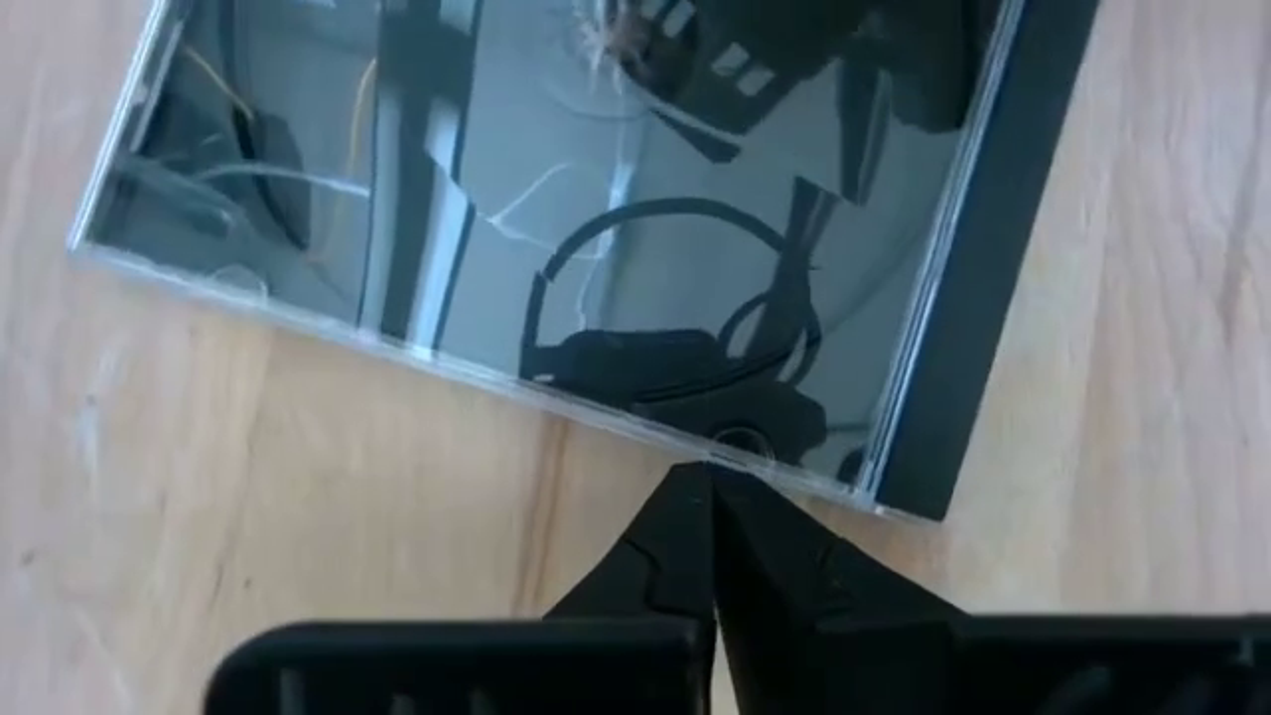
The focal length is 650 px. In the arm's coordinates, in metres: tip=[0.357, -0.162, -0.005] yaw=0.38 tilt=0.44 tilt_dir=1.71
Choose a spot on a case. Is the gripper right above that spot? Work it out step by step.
Case: at (660, 211)
Where the gripper would land: (692, 472)
Offset right in the picture ≈ -0.007 m
Offset up in the picture ≈ 0.048 m
Picture right, in the arm's axes = (cos(yaw), sin(yaw)) = (cos(0.38), sin(0.38)) = (0.929, 0.371)
Picture up, in the arm's axes = (-sin(yaw), cos(yaw)) = (-0.371, 0.929)
Move = offset right × picture right + offset up × picture up = -0.007 × (0.929, 0.371) + 0.048 × (-0.371, 0.929) = (-0.024, 0.042) m
Goal = tip + move = (0.357, -0.162) + (-0.024, 0.042) = (0.333, -0.120) m
Distance to move = √((-0.024)² + 0.042²) = 0.048 m
Lined up (within 0.02 m)? 0.048 ≥ 0.02, so no
